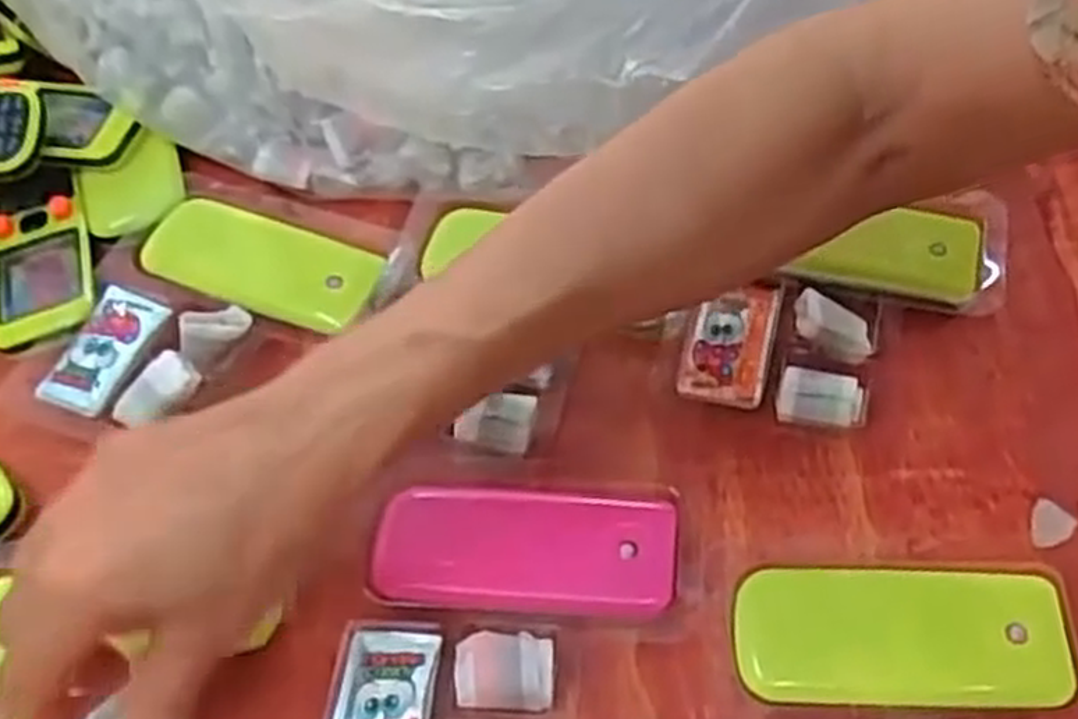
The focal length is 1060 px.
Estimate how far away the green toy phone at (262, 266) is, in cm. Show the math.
Edge pixels: (154, 230), (368, 302)
Real size parallel to the image plane ~ 9.8 cm
Size in the image = sqrt((368 - 154)**2 + (302 - 230)**2) = 226 px
Depth = focal length * real size / size in the image = 1060 * 9.8 / 226 = 46.0 cm
